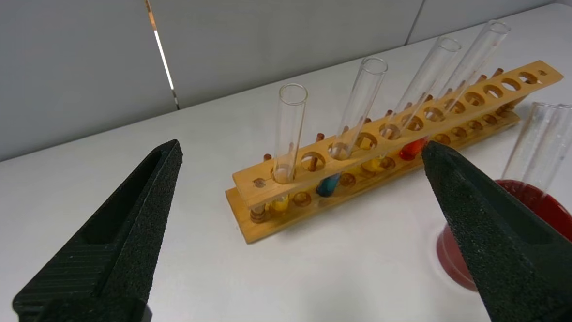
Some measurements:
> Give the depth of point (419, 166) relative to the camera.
The camera sees point (419, 166) at a depth of 391 millimeters.
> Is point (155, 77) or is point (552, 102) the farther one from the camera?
Checking point (155, 77) against point (552, 102), the farther from the camera turns out to be point (552, 102).
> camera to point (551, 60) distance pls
The range from the camera to point (551, 60) is 554 millimeters.
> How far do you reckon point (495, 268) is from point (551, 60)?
The estimated distance from point (551, 60) to point (495, 268) is 656 millimeters.
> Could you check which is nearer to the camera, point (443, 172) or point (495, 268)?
Checking point (443, 172) against point (495, 268), the one with less depth is point (495, 268).
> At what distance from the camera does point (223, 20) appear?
In this image, the depth of point (223, 20) is roughly 374 millimeters.
